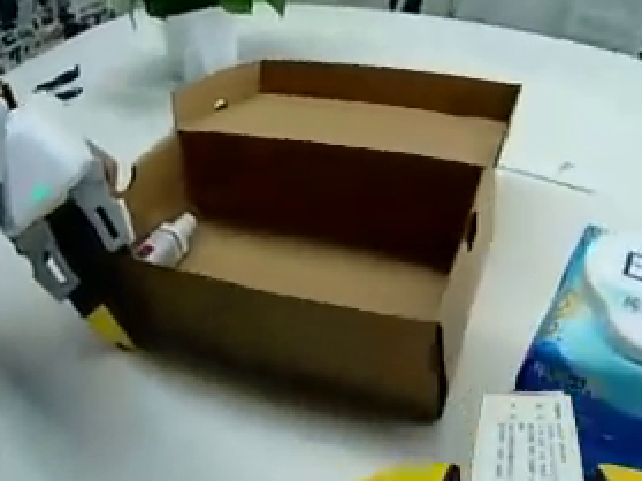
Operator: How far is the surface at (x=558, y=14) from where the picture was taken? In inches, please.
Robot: 37.2 in
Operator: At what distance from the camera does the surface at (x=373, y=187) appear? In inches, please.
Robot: 14.9 in
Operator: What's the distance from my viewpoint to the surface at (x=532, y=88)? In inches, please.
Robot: 25.8 in
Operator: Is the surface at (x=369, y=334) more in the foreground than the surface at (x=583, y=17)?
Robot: yes
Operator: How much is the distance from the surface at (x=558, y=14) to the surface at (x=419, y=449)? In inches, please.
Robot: 41.6 in
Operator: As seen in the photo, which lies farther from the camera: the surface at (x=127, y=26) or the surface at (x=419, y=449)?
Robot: the surface at (x=127, y=26)
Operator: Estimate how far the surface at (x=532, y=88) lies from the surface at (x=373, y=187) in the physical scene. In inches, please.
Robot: 17.0 in
